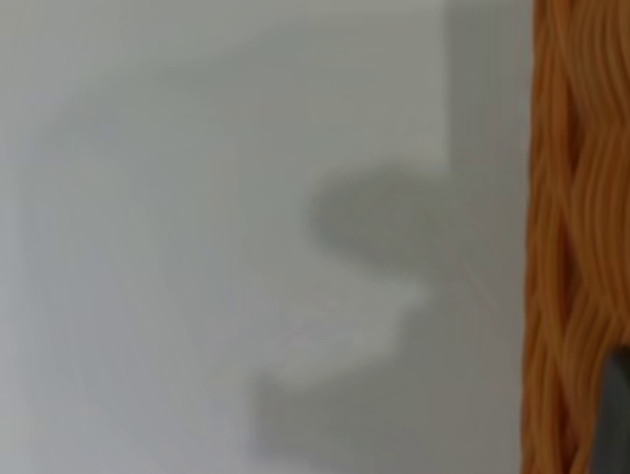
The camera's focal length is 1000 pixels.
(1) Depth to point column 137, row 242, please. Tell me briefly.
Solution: About 350 mm.
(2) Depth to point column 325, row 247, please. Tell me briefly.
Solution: About 339 mm.
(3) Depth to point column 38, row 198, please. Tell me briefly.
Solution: About 359 mm.
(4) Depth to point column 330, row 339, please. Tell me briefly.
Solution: About 336 mm.
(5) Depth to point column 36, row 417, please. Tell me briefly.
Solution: About 350 mm.
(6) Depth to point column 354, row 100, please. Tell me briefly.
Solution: About 342 mm.
